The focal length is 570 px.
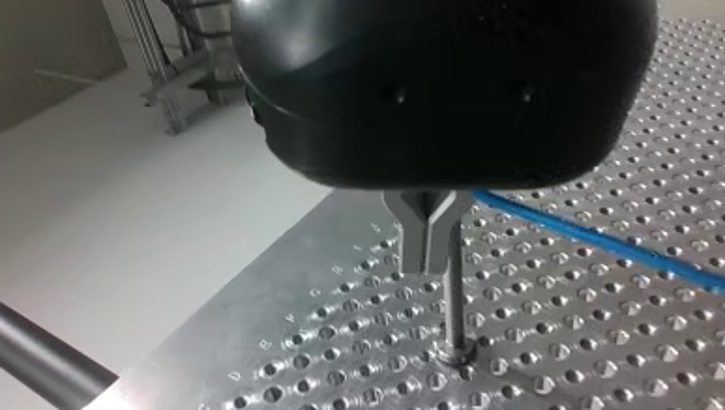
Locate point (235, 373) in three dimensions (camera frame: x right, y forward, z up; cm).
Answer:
(-5.9, 26.4, -7.8)

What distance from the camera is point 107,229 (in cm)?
159.2

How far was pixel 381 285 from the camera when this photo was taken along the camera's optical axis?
299mm

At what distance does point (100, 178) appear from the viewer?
181.6 cm

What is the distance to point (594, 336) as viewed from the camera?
0.837 feet

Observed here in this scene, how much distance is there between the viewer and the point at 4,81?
7.088 ft

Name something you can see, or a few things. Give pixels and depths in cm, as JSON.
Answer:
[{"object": "post", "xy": [458, 306], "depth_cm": 23.8}]

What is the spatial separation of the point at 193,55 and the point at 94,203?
2.009 feet

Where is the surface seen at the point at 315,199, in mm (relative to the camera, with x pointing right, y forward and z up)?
(-129, 1574, 15)

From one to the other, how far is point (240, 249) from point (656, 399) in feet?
4.234

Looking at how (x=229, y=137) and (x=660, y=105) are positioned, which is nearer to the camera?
(x=660, y=105)

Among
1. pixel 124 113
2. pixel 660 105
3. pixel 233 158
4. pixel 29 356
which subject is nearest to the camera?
pixel 29 356

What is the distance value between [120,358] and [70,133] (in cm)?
119.4

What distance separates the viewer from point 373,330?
275 mm

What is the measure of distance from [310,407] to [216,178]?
155.3cm

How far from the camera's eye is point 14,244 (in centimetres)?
160.1

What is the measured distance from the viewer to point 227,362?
10.62 inches
